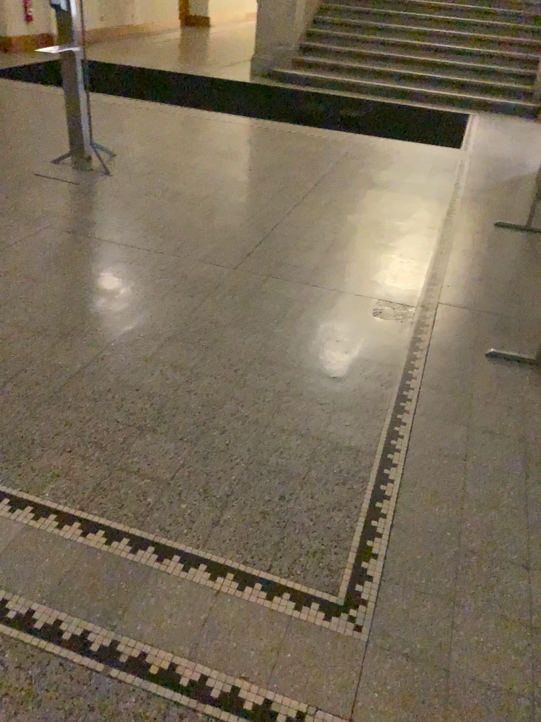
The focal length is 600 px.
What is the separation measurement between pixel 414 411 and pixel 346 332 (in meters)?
0.60

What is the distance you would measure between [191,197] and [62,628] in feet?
10.7

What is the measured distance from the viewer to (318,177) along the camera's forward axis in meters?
4.86

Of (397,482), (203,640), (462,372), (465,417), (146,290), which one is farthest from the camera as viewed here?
(146,290)

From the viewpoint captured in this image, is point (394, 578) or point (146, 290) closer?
point (394, 578)

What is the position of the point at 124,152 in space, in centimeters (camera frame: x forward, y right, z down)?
(498, -121, -167)

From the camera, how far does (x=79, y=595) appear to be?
1557 millimetres

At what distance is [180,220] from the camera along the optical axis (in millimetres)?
3834

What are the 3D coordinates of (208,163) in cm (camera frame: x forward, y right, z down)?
(494, -50, -157)

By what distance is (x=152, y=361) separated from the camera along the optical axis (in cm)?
248

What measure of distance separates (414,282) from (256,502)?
1885mm

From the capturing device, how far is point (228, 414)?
2.22 m

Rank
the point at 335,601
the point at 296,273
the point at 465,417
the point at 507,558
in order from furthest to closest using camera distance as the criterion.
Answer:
the point at 296,273 > the point at 465,417 > the point at 507,558 > the point at 335,601

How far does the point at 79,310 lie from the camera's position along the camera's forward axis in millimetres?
2783

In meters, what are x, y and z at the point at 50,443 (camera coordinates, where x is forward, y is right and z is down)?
(2.03, -0.74, 0.30)

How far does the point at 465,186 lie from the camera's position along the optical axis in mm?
4918

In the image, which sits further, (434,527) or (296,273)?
(296,273)

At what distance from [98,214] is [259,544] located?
8.97 feet

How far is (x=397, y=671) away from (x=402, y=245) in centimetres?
277

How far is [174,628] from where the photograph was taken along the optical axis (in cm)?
149

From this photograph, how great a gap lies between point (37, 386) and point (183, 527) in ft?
2.99

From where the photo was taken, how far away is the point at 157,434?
6.89 ft

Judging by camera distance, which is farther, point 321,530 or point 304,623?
point 321,530
